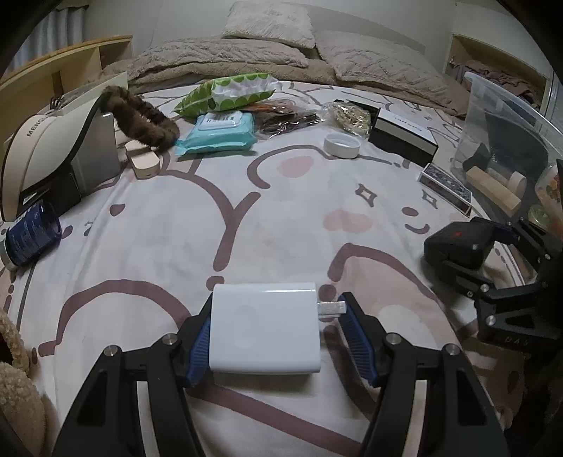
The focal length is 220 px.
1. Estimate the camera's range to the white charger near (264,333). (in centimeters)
8.6 cm or so.
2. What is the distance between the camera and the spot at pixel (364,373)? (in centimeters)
It's 6.9 cm away.
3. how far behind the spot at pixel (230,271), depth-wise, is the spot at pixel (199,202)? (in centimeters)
About 4.5 cm.
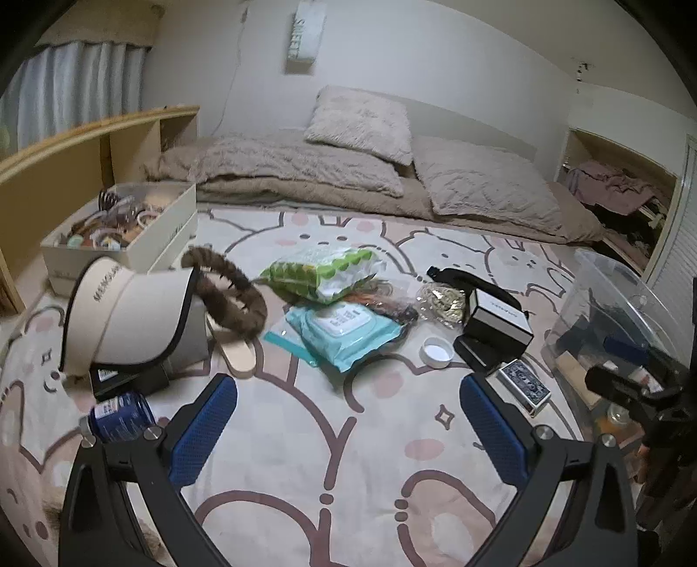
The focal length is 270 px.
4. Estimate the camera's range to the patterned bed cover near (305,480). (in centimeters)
21.9 cm or so.
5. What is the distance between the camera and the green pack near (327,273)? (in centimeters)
It's 35.8 cm away.
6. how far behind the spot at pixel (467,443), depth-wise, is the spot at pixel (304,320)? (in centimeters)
About 11.8 cm.
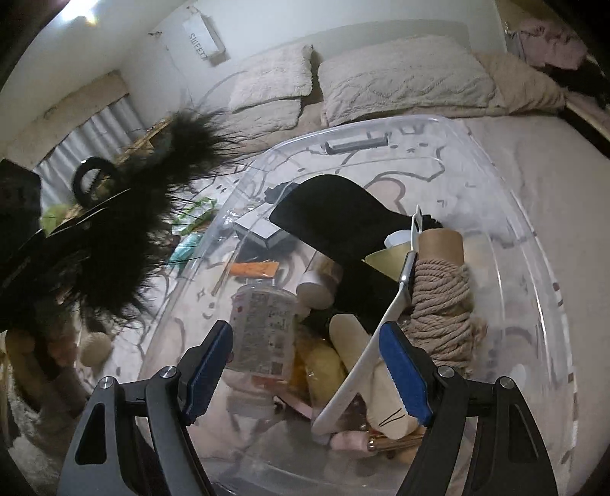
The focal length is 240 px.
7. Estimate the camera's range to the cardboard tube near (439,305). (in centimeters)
15.3 cm or so.
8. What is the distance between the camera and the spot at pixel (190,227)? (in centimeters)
It's 58.5 cm away.
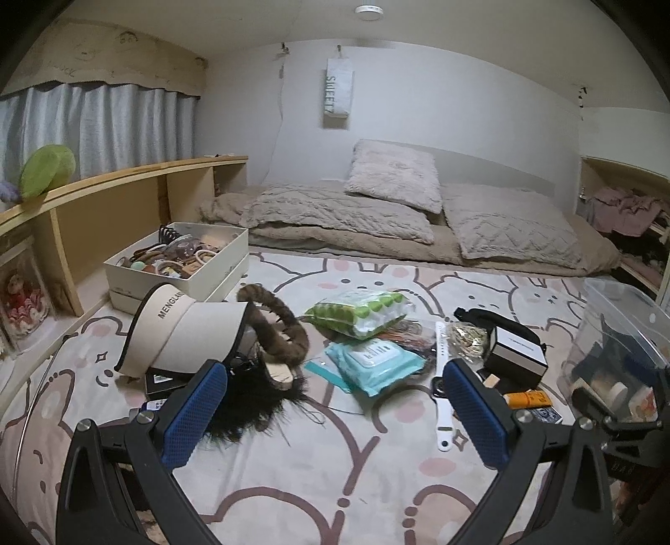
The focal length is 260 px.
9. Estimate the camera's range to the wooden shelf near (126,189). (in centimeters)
65.8 cm or so.
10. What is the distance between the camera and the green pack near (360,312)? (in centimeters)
It's 39.6 cm away.
